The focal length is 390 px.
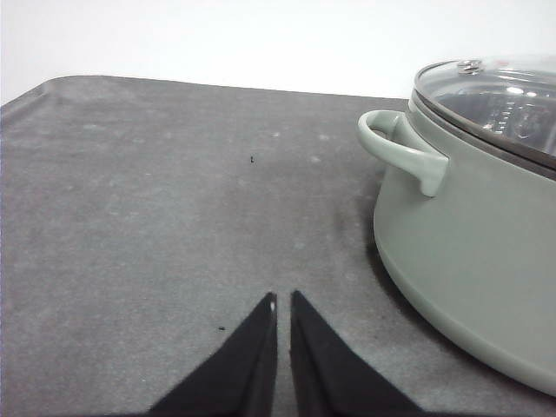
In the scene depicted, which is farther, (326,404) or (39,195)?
(39,195)

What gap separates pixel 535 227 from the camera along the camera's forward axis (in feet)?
0.606

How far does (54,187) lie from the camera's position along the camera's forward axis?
384mm

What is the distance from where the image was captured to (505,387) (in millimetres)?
239

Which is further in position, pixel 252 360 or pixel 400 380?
pixel 400 380

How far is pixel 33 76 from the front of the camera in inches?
27.54

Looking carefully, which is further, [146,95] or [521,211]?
[146,95]

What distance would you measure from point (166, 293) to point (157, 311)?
0.017 meters

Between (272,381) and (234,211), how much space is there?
0.278m

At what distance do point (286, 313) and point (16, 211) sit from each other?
0.843 feet

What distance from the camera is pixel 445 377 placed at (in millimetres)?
241

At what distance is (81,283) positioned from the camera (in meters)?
0.283

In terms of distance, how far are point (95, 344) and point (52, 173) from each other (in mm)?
238

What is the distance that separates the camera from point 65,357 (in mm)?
234

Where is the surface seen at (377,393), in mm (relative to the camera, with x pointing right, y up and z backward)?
(17, -36, -77)

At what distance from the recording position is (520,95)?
1.114 ft

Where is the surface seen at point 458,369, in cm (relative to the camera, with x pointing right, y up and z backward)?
(10.5, -10.1, -24.7)

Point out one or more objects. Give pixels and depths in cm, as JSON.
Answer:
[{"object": "tabletop", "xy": [131, 218], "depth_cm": 35.3}]
